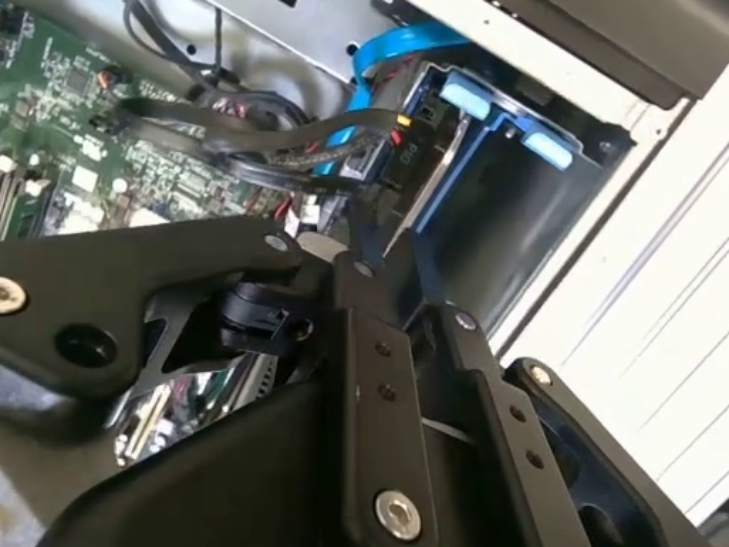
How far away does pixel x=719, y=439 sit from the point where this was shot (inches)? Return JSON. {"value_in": 15.8}
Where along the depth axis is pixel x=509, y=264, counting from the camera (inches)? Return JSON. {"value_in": 9.0}
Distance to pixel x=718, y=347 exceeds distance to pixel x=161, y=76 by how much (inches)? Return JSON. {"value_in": 2.0}
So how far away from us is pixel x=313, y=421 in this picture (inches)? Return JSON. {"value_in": 3.3}
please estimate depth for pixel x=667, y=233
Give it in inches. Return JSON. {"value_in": 13.7}
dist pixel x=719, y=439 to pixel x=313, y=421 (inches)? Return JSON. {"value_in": 16.7}
